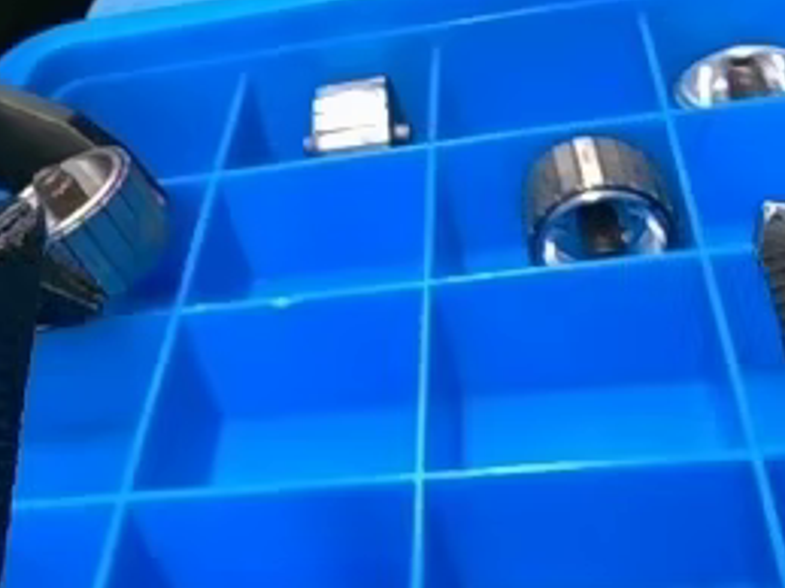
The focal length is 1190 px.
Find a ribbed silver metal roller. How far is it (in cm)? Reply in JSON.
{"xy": [598, 195], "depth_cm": 25.4}
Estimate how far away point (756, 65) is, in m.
0.292
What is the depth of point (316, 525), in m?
0.207
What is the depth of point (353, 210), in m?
0.287
